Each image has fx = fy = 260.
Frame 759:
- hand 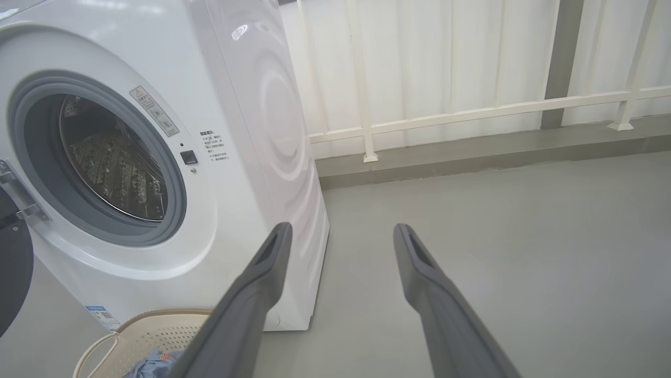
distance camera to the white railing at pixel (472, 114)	1178 millimetres
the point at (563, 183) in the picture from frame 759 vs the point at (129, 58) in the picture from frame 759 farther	the point at (563, 183) in the picture from frame 759
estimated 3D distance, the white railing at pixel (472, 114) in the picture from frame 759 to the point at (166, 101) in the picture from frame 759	1227 millimetres
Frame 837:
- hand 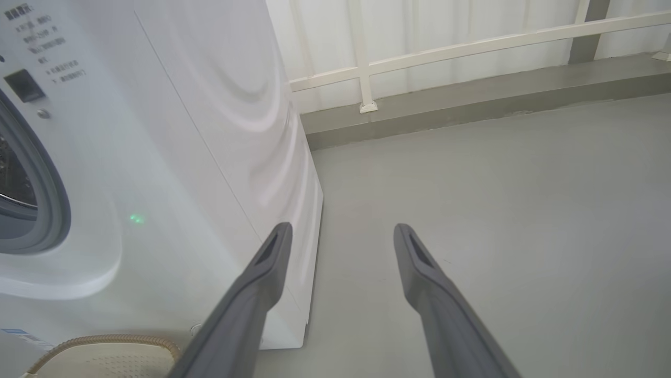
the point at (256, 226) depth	331 millimetres
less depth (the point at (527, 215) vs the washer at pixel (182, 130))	the washer at pixel (182, 130)
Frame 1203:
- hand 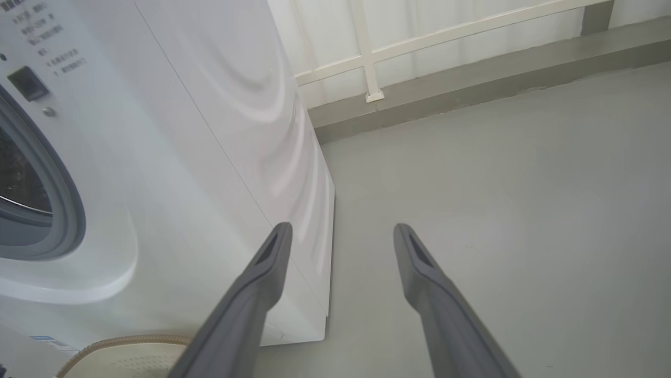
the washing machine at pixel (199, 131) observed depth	226 millimetres
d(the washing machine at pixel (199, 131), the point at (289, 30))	958 millimetres
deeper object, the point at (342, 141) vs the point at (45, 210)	the point at (342, 141)
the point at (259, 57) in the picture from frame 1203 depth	391 millimetres
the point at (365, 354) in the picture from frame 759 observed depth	566 millimetres
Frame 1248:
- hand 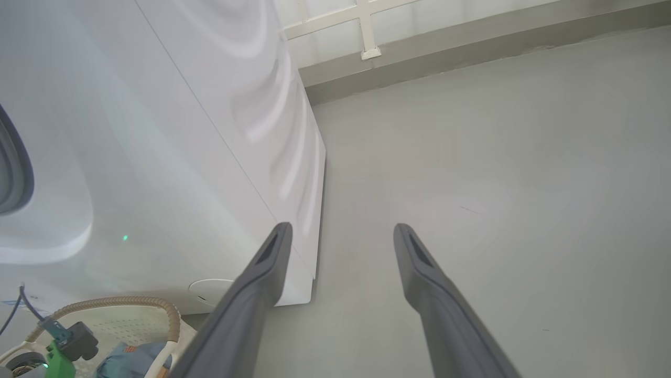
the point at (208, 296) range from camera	395 millimetres
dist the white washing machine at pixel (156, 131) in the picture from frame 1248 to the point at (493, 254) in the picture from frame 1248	465 millimetres
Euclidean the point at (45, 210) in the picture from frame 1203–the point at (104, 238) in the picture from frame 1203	91 millimetres
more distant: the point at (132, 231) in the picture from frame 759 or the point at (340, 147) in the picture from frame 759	the point at (340, 147) in the picture from frame 759
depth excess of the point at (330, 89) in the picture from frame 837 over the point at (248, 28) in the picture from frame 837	733 millimetres
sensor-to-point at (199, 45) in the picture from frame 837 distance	258 millimetres
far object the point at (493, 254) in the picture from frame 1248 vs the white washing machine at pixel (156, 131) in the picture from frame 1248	the point at (493, 254) in the picture from frame 1248
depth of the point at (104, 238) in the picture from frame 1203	302 millimetres
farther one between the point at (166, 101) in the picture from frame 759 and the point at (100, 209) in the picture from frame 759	the point at (100, 209) in the picture from frame 759
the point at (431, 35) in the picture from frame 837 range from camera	947 millimetres
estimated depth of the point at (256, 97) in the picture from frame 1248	346 millimetres
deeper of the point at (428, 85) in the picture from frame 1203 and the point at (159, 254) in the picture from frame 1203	the point at (428, 85) in the picture from frame 1203
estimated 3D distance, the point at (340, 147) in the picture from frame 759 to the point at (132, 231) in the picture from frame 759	1052 millimetres
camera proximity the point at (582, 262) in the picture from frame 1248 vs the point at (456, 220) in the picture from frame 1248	the point at (582, 262) in the picture from frame 1248
